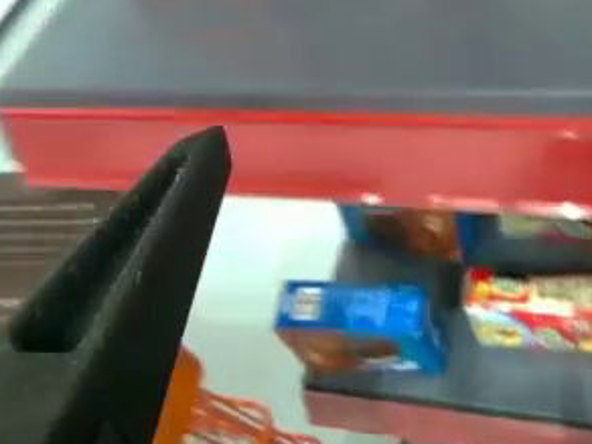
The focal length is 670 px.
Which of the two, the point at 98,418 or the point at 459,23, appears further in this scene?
the point at 459,23

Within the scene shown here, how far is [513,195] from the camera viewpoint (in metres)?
0.258

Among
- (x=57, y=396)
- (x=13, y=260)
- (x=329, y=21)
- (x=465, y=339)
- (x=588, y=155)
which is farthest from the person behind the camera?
(x=465, y=339)

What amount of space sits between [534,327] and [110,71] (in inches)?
15.89

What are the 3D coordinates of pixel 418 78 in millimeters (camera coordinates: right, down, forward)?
(50, -59, 266)

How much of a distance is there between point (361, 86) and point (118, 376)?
20.8 centimetres

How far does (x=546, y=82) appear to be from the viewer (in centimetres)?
24.1

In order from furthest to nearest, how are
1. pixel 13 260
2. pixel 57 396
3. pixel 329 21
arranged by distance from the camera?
pixel 13 260 > pixel 329 21 > pixel 57 396

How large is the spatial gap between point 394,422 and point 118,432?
601 mm

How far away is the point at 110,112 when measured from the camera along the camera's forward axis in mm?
330

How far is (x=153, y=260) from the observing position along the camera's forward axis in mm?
96

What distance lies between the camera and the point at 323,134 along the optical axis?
0.935ft

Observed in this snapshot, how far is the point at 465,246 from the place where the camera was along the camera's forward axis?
0.660 m

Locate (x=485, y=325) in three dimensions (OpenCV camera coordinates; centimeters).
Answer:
(17.0, 9.3, 58.4)

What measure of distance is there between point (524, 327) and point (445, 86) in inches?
14.52

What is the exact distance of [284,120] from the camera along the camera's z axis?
0.291 metres

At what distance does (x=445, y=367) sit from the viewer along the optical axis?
629 mm

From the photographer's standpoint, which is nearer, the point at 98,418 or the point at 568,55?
the point at 98,418

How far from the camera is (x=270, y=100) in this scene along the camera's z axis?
0.962 ft

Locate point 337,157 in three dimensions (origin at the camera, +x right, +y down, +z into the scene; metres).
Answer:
(0.019, -0.028, 0.289)

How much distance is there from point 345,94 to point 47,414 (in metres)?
0.217

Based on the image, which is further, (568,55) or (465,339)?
(465,339)

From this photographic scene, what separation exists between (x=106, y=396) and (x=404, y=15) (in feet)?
0.802
